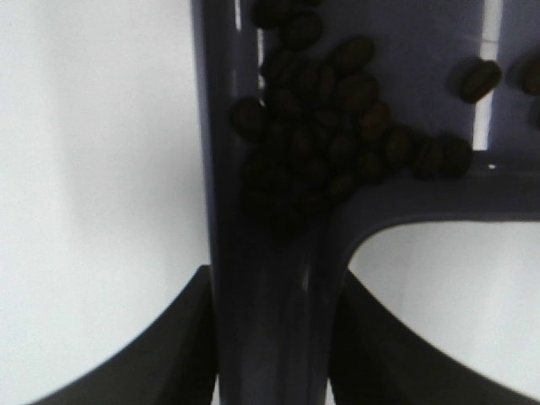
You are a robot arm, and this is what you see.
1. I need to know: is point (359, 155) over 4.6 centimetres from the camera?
yes
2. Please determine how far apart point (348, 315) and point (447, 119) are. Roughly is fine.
about 5 centimetres
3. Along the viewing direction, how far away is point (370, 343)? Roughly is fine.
about 8 centimetres
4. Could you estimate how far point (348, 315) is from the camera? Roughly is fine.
about 9 centimetres
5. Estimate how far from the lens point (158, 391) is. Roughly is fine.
about 6 centimetres
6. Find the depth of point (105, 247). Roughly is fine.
about 15 centimetres
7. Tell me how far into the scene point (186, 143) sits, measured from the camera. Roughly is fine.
about 14 centimetres
